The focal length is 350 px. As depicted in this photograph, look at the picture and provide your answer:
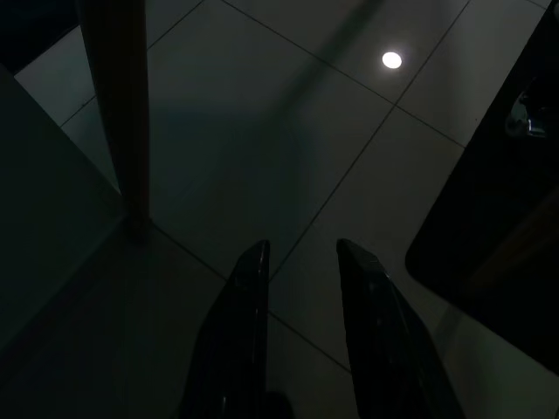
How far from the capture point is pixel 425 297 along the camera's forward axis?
2.333 feet

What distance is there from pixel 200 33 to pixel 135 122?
1.990 ft

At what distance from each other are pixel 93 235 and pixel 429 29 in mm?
954

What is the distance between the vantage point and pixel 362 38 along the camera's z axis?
903mm

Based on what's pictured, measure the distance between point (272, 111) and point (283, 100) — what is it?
0.131ft

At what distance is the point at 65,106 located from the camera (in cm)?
80.8

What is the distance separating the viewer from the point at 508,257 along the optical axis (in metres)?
0.522

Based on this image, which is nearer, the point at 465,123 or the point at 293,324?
the point at 293,324

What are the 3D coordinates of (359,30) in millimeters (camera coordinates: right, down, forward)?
(204, -472, 910)

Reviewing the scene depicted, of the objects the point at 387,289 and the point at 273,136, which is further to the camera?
the point at 273,136

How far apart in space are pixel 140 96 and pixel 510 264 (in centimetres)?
56.8

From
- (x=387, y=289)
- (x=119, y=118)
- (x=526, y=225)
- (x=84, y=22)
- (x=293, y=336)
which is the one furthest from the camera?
(x=293, y=336)

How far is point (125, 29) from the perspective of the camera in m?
0.286

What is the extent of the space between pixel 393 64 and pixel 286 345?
72.7cm

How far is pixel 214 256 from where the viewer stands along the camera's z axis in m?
0.720

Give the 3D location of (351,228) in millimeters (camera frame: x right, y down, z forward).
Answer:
(152, 41, 763)

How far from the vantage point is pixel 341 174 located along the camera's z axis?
0.801 meters

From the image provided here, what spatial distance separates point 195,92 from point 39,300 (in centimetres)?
54.6

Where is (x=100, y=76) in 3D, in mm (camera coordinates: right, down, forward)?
(-173, -126, 324)

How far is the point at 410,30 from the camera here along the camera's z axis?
0.919 meters

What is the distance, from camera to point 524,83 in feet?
2.881

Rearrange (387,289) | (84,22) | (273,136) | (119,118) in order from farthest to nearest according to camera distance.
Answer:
(273,136)
(119,118)
(84,22)
(387,289)

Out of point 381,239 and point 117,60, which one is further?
point 381,239
